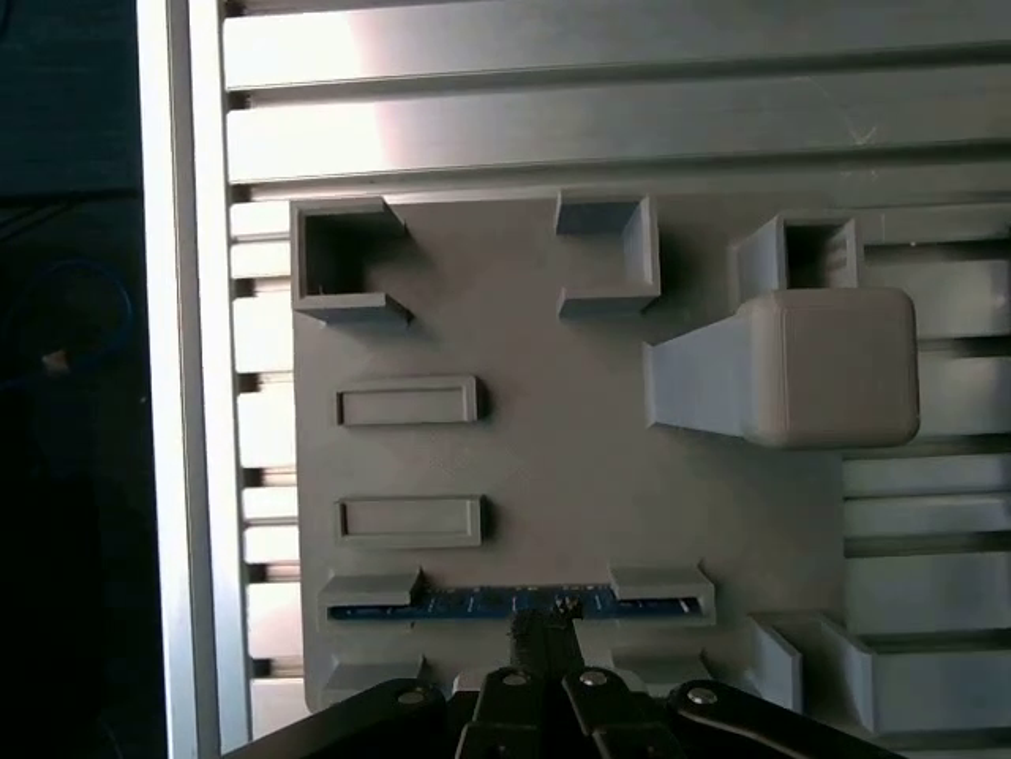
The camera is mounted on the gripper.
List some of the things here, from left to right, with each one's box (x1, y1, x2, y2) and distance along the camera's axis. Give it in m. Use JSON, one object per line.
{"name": "blue cable", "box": [0, 259, 134, 392], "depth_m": 1.111}
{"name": "gray plastic fixture plate", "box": [294, 196, 844, 707], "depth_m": 0.249}
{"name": "blue circuit board", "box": [329, 585, 701, 621], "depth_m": 0.236}

